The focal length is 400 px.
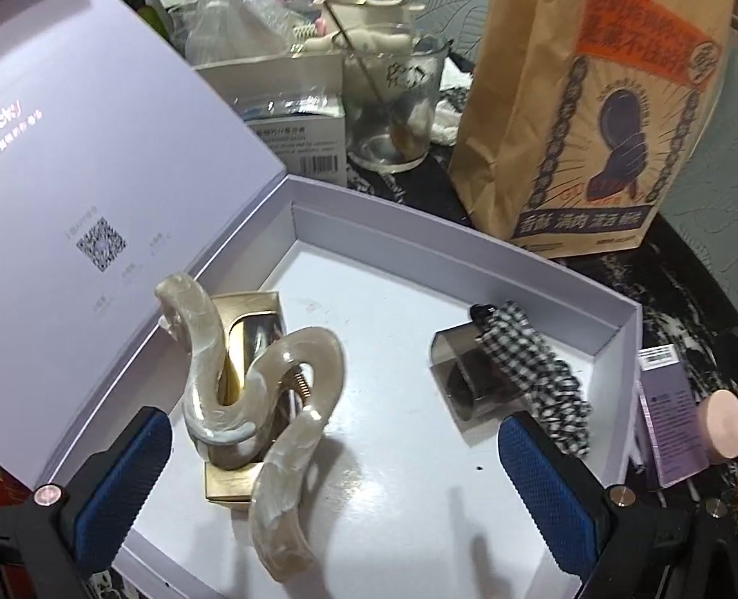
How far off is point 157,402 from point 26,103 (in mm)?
173

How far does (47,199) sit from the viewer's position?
0.13 metres

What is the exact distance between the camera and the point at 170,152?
0.579ft

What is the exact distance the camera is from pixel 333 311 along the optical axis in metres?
0.24

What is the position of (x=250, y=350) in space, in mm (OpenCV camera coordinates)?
(-54, 24, 174)

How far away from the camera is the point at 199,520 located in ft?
0.54

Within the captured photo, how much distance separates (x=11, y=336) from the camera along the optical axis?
0.12 metres

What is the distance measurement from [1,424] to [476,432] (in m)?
0.23

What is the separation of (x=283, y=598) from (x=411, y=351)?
151 millimetres

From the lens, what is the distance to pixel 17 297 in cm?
11.9

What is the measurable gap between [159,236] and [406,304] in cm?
14.7

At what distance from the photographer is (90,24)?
0.465 feet

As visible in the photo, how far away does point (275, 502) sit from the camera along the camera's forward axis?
0.362 ft

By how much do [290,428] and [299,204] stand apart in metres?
0.15

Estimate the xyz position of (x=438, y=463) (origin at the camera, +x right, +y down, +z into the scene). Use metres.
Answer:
(0.037, 0.084, 0.189)

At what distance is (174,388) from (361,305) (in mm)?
120

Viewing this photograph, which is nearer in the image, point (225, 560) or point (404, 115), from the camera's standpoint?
point (225, 560)

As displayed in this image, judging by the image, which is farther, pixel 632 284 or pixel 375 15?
pixel 375 15

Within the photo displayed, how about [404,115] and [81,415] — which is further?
[404,115]

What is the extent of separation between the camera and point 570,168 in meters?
0.20

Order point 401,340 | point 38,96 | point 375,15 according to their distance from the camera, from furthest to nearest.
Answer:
point 375,15
point 401,340
point 38,96

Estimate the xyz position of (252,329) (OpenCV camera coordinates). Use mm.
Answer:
(-55, 14, 180)

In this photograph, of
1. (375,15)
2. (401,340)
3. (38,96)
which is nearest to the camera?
(38,96)
